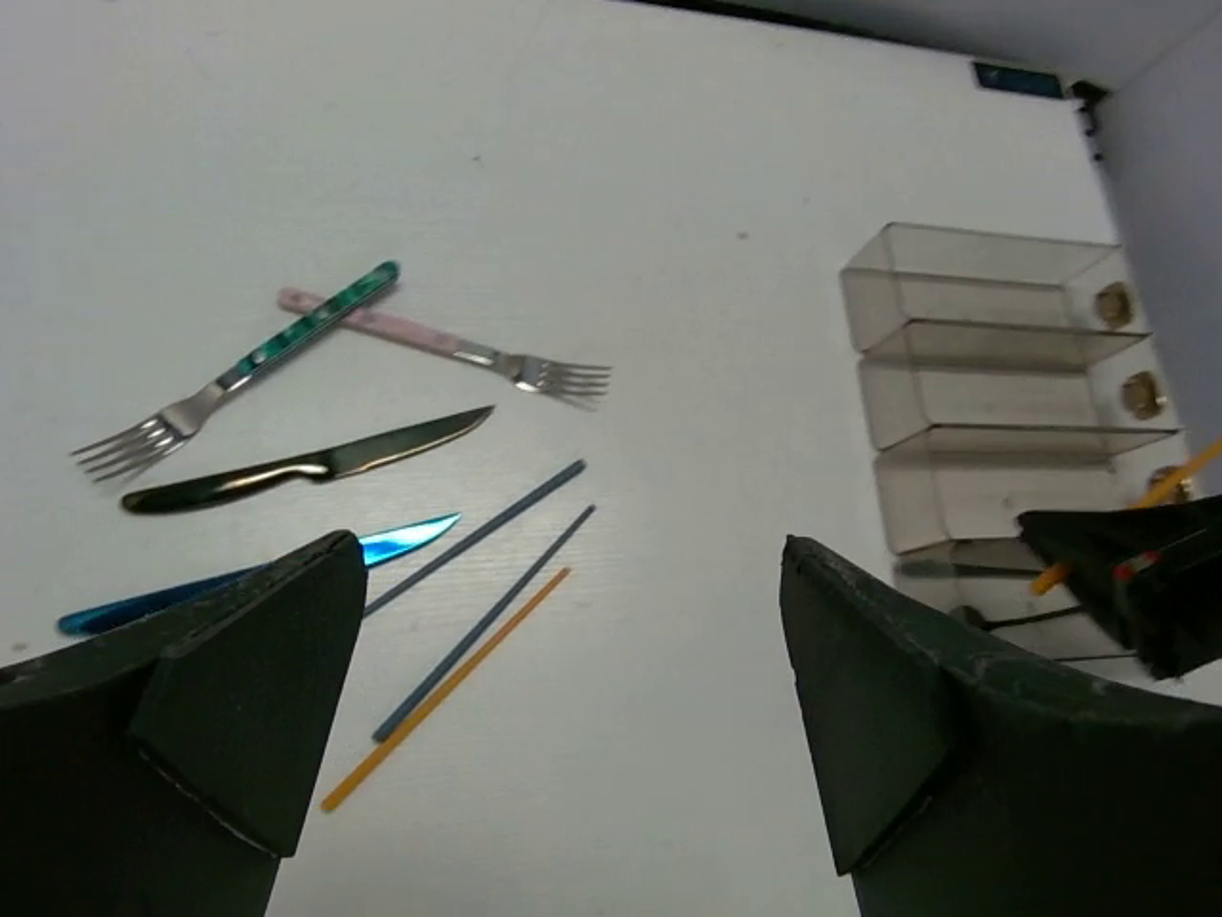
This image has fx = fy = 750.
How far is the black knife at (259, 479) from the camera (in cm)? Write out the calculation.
Real size: about 20.2 cm
Edge pixels: (128, 511), (477, 427)
Size in the image = sqrt((477 - 128)^2 + (511 - 427)^2) = 359 px
Distance = focal length * real size / size in the image = 750 * 20.2 / 359 = 42.2 cm
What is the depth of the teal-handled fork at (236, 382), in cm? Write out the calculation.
Real size: about 19.0 cm
Edge pixels: (88, 473), (370, 301)
Size in the image = sqrt((370 - 88)^2 + (473 - 301)^2) = 330 px
Distance = focal length * real size / size in the image = 750 * 19.0 / 330 = 43.2 cm
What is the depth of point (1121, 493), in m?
0.60
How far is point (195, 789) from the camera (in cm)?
8.9
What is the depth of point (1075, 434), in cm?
56.0
